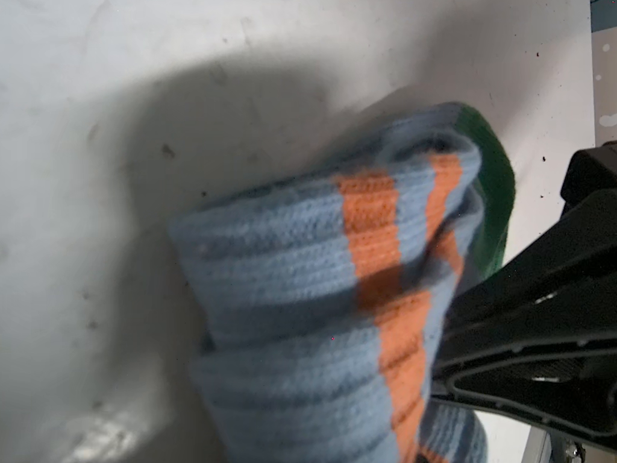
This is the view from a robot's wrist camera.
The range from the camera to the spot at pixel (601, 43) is 0.523 meters.
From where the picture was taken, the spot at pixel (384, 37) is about 0.124 meters away.
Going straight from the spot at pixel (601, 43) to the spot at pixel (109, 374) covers 0.672 meters.
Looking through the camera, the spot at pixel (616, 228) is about 0.107 meters away.
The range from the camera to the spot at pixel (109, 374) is 0.070 meters.
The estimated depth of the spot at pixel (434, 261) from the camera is 0.080 meters.
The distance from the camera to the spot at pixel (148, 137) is 0.072 meters.
